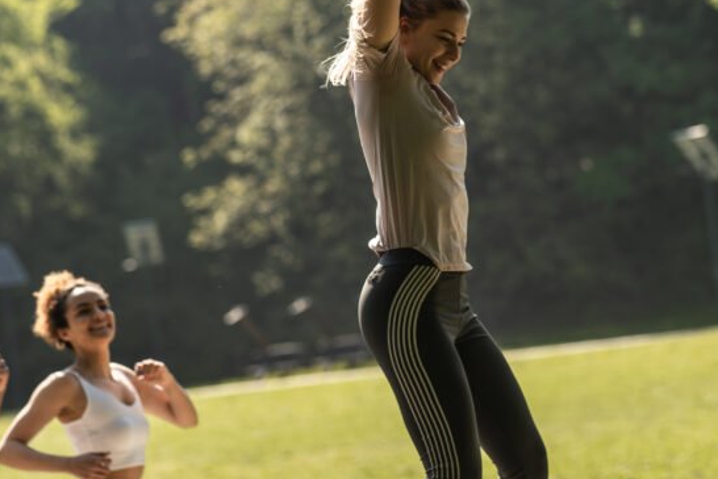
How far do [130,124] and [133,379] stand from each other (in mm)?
46355

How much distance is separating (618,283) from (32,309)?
47.9ft

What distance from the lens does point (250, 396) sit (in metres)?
28.4

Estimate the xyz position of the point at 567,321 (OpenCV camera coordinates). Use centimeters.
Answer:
(523, 206, 4420)

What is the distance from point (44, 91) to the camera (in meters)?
46.6

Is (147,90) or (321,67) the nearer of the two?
(321,67)

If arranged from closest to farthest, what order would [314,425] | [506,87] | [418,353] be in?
[418,353] → [314,425] → [506,87]

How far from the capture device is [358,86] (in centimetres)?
432

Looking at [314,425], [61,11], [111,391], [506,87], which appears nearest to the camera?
[111,391]

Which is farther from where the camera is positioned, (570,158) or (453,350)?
(570,158)

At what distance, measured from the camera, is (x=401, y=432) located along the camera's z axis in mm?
20186

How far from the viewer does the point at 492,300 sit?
44.8m

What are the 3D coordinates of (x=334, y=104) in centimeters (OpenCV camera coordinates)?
(-61, -339, 4431)

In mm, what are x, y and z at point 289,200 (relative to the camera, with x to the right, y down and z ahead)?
(-1750, -984, 44792)

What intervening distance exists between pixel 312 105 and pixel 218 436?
23118mm

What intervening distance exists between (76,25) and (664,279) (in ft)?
72.7

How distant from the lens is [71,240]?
4699 cm

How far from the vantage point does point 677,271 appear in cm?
4456

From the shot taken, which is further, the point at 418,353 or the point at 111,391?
the point at 111,391

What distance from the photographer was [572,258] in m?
43.8

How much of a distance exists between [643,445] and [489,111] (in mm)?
27831

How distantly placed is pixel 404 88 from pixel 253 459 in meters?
14.8

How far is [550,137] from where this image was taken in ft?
144
